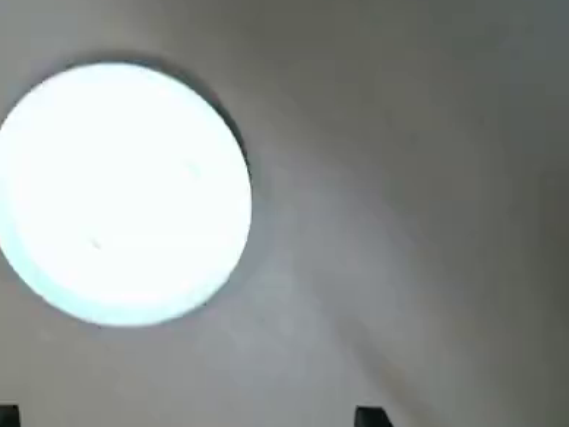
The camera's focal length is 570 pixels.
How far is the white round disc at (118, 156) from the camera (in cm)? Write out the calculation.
True size ~ 18.9 cm
Opposite edges: (118, 63), (118, 325)
Size in the image = 325 - 63 = 262 px
Depth = focal length * true size / size in the image = 570 * 18.9 / 262 = 41.1 cm
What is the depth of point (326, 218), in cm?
41.0
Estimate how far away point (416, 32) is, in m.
0.37
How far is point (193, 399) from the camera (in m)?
0.46
